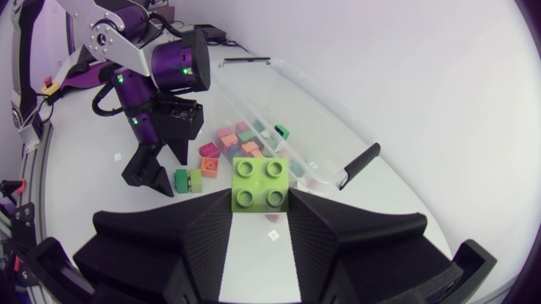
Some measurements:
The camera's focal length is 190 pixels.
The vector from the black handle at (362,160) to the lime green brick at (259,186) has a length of 16.4 centimetres.
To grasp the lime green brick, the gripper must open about 3.1 centimetres.
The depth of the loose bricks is 32.4 centimetres.
